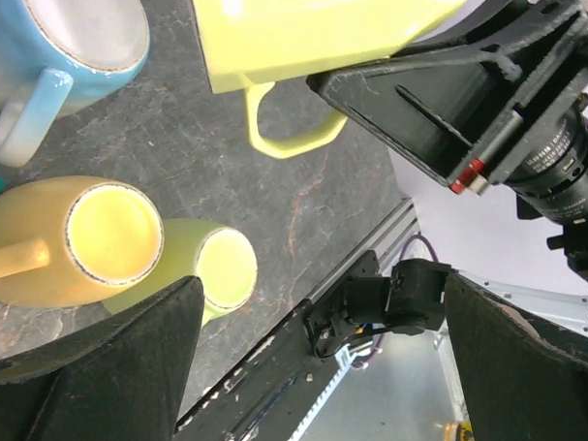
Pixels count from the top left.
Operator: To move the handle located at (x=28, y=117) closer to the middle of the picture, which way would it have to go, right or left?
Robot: Right.
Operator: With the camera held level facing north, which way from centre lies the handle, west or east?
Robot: West.
